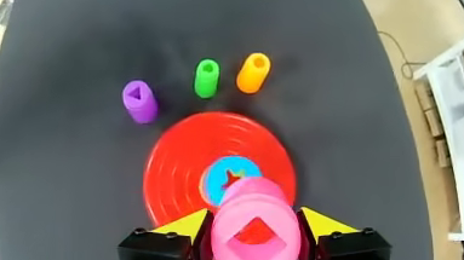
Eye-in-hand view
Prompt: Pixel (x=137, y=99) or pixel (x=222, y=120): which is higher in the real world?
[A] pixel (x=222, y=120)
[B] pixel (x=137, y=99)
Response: B

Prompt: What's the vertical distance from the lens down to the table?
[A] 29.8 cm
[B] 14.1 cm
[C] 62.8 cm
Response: A

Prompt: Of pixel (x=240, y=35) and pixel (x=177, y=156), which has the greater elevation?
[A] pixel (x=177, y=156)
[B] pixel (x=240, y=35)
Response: A

